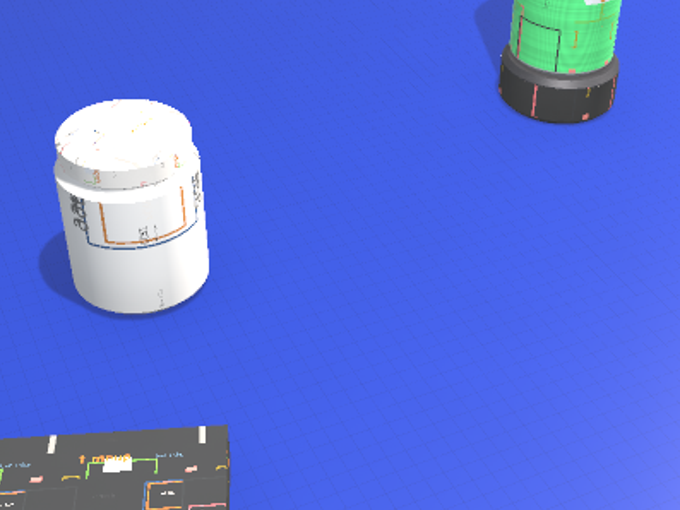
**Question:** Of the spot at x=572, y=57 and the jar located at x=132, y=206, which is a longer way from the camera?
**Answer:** the spot at x=572, y=57

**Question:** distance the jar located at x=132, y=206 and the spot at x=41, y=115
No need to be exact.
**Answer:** 249 mm

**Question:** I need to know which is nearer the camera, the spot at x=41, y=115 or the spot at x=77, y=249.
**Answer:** the spot at x=77, y=249

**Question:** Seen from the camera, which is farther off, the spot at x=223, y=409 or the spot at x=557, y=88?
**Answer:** the spot at x=557, y=88

